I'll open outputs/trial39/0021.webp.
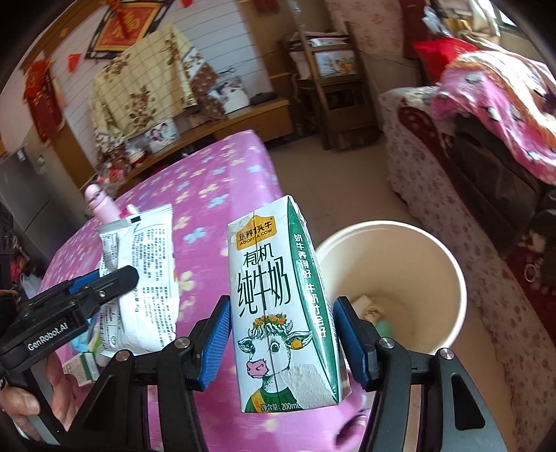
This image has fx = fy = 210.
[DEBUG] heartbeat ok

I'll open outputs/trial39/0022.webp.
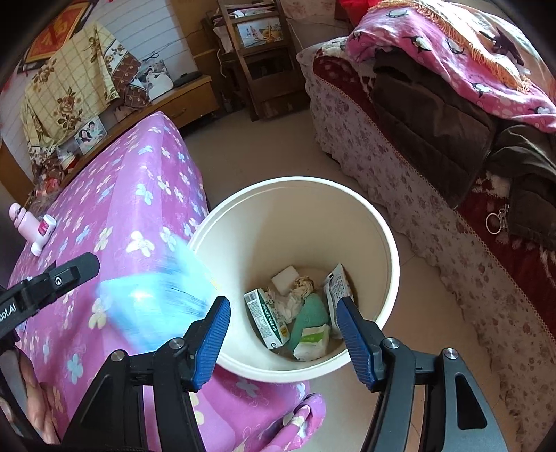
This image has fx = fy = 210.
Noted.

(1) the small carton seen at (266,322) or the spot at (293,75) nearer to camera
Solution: the small carton seen at (266,322)
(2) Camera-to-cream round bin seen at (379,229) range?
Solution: around 234 mm
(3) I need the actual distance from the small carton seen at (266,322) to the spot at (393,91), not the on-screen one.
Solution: around 494 mm
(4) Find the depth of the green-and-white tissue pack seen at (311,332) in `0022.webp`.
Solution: around 373 mm
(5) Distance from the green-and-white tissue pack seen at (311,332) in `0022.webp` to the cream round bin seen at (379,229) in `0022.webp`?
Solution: around 234 mm
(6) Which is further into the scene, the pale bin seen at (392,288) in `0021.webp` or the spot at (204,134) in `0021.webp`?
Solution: the spot at (204,134) in `0021.webp`
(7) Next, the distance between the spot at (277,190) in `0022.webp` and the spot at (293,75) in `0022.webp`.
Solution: around 1209 mm
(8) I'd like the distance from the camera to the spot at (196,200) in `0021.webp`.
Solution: around 446 mm
